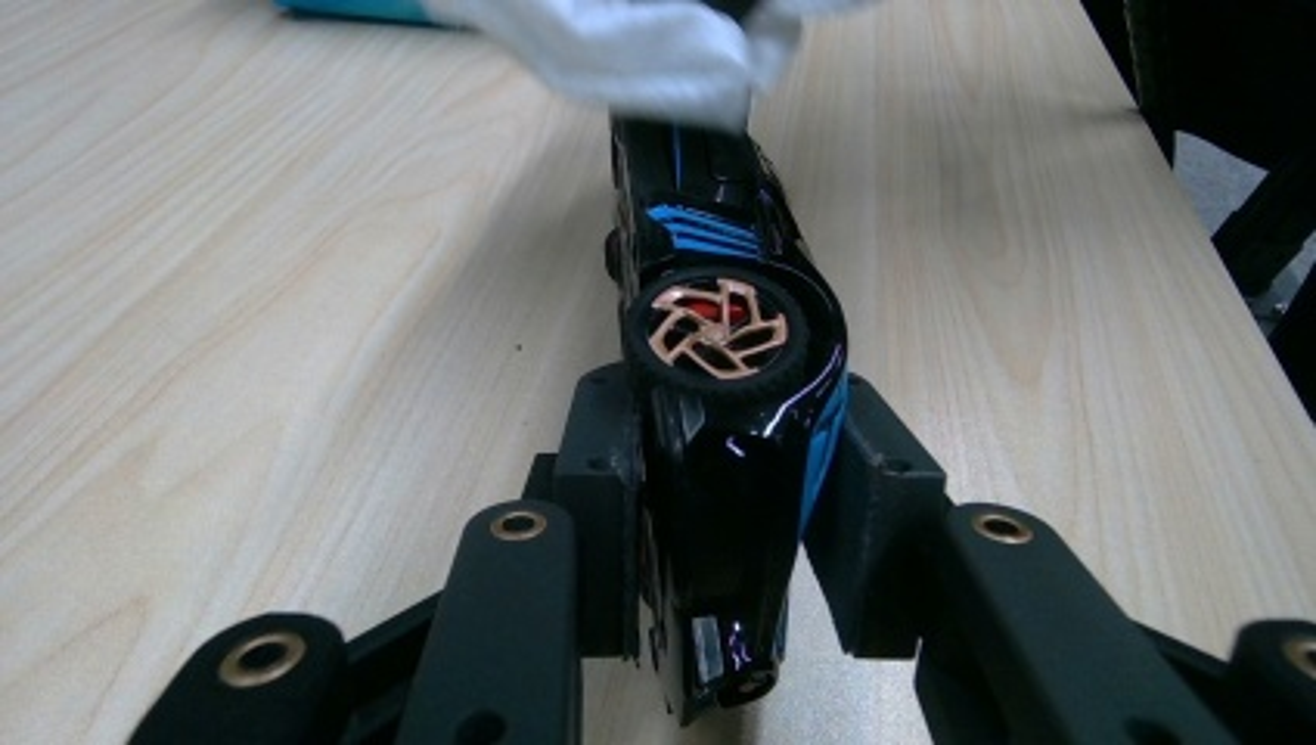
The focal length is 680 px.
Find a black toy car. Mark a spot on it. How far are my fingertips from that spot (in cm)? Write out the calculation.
Where the fingertips would meet: at (715, 417), depth ≈ 11.4 cm
Black toy car: at (734, 321), depth ≈ 7.0 cm
Forward = object depth - fingertip depth = 7.0 - 11.4 = -4.4 cm
Right of the fingertips ≈ -0.2 cm
Down from the fingertips ≈ -1.3 cm
Total distance = √(forward² + right² + down²) = √((-4.4)² + (-0.2)² + (-1.3)²) = 4.6 cm
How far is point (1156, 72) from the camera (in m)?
0.270
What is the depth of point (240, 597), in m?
0.121
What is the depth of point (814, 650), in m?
0.121
